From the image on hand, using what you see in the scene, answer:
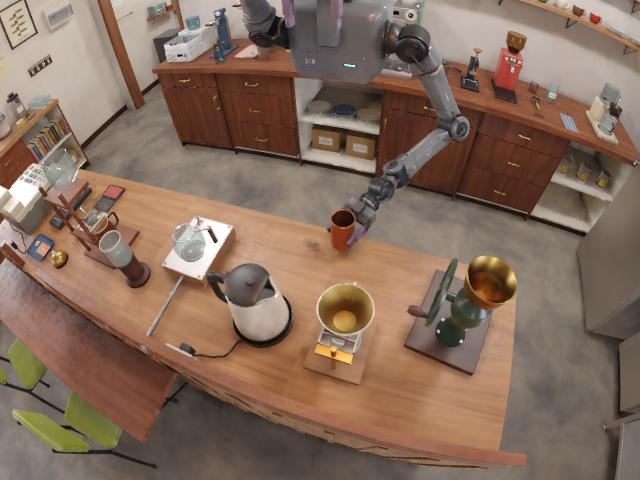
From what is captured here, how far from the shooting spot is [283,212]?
234.7cm

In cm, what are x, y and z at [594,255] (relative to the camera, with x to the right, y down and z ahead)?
(188.8, 10.7, 173.4)

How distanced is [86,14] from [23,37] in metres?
0.84

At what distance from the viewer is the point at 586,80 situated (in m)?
1.67

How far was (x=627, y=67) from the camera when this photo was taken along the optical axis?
4.615 feet

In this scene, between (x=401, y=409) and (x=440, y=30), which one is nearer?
(x=401, y=409)

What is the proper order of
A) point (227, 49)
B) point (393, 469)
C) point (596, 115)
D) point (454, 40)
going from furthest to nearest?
point (227, 49) > point (454, 40) > point (596, 115) > point (393, 469)

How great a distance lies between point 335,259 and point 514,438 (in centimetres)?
144.3

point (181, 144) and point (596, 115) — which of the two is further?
point (181, 144)

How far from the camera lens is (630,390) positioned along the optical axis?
46.99 inches

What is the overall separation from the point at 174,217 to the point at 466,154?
1777 mm

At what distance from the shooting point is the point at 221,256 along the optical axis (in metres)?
1.07

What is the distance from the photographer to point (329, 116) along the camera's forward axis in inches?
89.54

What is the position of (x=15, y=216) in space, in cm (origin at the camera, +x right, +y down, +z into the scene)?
(-141.8, -10.9, 108.2)

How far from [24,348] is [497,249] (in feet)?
9.94

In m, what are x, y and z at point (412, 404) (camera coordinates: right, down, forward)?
(0.245, 0.435, 0.781)

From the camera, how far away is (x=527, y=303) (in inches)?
71.86

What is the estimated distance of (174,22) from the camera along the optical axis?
372.8cm

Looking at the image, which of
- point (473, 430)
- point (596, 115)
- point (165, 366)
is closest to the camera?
point (473, 430)

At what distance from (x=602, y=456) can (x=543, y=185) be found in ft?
6.01

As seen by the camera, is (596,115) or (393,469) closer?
(393,469)

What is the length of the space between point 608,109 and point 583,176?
53.4cm

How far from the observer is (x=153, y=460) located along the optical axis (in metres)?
1.35
